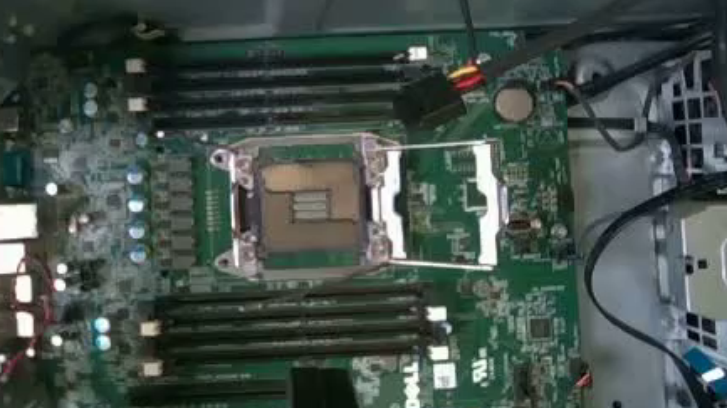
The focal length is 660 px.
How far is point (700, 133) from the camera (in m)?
0.345
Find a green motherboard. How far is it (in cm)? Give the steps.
Position in the image: (247, 219)
Edges: (48, 263), (571, 241)
Apparent size = √((571 - 48)² + (263 - 241)²) = 523 px
True size ≈ 28.3 cm
Depth = focal length · true size / apparent size = 660 · 28.3 / 523 = 35.7 cm
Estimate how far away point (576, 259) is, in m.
0.368
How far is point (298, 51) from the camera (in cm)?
36.2
